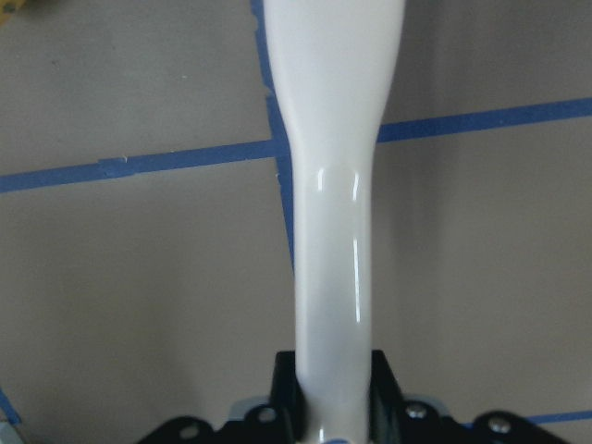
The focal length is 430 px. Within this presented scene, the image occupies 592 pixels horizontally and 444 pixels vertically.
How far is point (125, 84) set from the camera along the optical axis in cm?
22.0

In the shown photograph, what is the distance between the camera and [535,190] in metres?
0.25

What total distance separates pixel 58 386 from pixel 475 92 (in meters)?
0.35

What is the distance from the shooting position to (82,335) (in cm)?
29.5

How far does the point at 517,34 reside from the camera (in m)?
0.21

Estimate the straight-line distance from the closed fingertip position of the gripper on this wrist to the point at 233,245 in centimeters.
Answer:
12.6

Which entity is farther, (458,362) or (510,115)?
(458,362)

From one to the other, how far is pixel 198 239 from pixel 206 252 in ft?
0.04

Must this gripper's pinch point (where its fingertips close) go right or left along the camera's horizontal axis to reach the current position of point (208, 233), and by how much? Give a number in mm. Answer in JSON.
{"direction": "left", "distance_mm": 68}

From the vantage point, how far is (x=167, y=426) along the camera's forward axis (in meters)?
0.10

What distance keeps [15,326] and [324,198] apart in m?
0.28

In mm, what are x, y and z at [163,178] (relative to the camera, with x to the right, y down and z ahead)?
(-79, -23, 244)

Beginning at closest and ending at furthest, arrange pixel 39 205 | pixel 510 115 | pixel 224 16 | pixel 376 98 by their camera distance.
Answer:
pixel 376 98 < pixel 224 16 < pixel 510 115 < pixel 39 205

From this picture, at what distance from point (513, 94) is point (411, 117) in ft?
0.18

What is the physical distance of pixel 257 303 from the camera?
286mm

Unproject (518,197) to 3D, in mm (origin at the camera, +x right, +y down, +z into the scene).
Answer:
(128, -13, 253)

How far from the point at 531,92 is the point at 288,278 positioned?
175 mm

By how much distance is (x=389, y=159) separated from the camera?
0.791ft

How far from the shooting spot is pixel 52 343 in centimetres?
29.8

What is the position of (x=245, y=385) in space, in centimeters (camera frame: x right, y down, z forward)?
(-4.2, 12.4, 31.9)

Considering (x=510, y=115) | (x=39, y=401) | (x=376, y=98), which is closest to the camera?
(x=376, y=98)

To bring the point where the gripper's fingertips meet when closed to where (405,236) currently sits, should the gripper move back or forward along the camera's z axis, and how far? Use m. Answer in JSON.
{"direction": "forward", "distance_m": 0.104}

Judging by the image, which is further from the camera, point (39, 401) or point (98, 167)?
point (39, 401)

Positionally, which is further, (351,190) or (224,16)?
(224,16)

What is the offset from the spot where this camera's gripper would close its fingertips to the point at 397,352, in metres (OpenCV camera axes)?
(0.057, 0.035, 0.144)

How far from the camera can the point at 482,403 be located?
0.33 metres

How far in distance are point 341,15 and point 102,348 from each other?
28.5 cm
